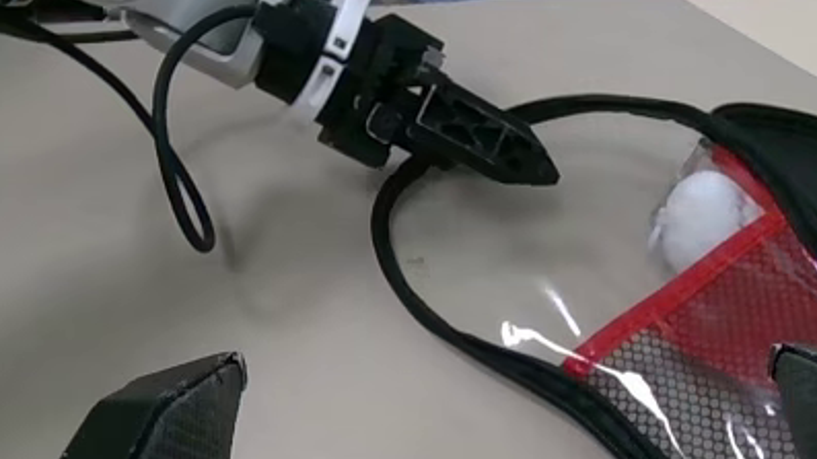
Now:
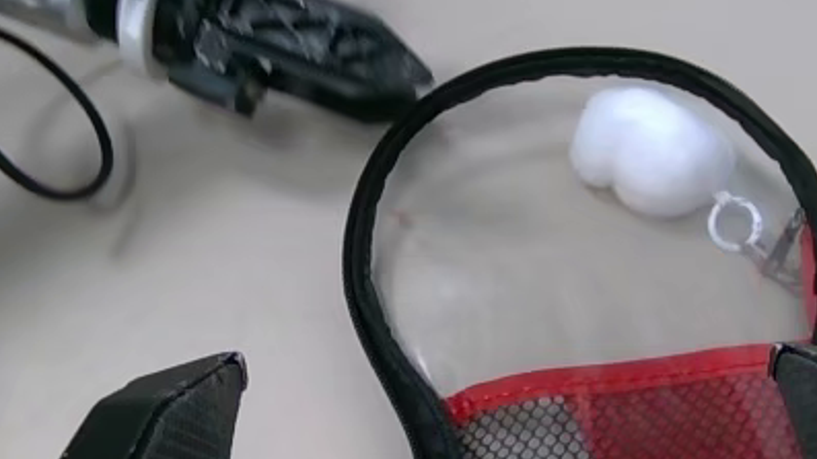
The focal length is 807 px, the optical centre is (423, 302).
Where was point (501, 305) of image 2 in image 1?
out of view
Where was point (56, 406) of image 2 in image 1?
out of view
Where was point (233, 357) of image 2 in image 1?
on the gripper
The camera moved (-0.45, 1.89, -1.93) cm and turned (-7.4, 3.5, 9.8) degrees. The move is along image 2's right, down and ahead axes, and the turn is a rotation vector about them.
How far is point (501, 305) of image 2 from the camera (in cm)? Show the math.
In image 1: out of view, so can't triangulate
Depth ≈ 30.3 cm
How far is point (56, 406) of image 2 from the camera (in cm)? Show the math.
In image 1: out of view, so can't triangulate
Depth ≈ 28.1 cm
